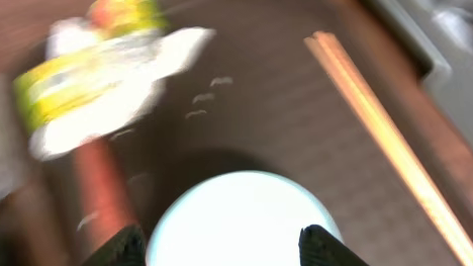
how far in front of the tool tip is the dark brown serving tray near 278,125, along the approach
Give it in cm.
18.5 centimeters
Tell me whether the dark brown serving tray near 278,125 sits left of the fingers. Return a boolean.
false
